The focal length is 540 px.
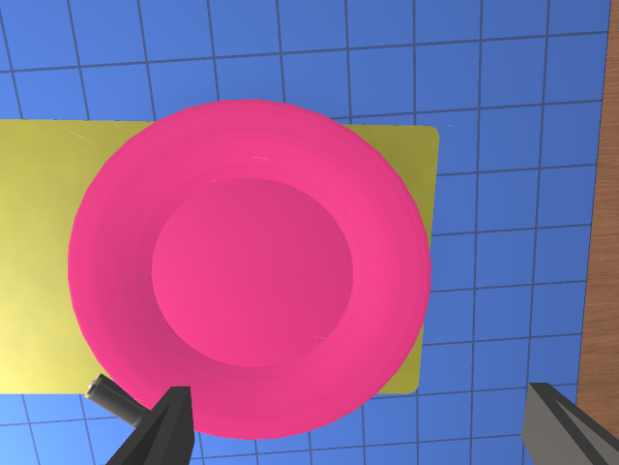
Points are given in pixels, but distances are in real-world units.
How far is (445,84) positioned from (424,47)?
30 millimetres

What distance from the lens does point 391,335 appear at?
1.374ft

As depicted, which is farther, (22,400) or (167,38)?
(22,400)

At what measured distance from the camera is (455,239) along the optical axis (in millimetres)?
415

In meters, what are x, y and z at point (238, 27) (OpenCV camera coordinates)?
(-0.049, -0.141, 0.368)

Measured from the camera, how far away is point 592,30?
375mm

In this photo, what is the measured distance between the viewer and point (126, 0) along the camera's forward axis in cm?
36.1

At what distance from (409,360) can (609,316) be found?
4.203ft

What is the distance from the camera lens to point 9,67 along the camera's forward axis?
371mm

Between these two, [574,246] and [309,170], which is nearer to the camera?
[309,170]

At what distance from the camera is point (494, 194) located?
0.406 m

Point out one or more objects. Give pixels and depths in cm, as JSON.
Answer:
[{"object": "battery", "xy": [116, 400], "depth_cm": 42.3}, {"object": "plate", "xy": [250, 267], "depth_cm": 41.2}]

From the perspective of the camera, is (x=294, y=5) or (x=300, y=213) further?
(x=300, y=213)

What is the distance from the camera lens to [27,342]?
0.428 metres

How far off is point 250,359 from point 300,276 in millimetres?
82

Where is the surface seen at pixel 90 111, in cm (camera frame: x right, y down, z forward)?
(-15.6, -8.6, 38.1)

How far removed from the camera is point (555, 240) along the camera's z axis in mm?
418

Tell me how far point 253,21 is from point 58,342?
290 mm
